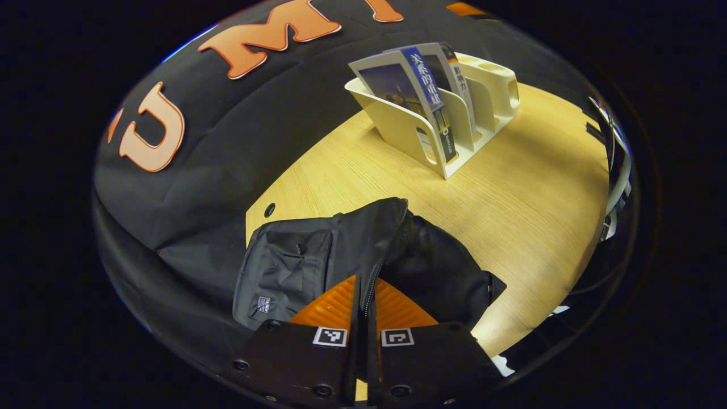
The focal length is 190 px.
the schoolbag located at 318,255 depth - 10 inches.
the wooden table located at 510,193 or the spot at 286,110 nearer camera - The wooden table located at 510,193.
the spot at 456,292 depth (from camera) - 6 inches.
the wooden table located at 510,193 to the spot at 303,333 straight line - 13 inches.
camera-to-spot at 352,151 distance - 18 inches.
the spot at 404,266 depth beyond the spot at 303,333 - 5 inches.
distance from the spot at 456,292 to the schoolbag located at 318,255 - 8 inches.
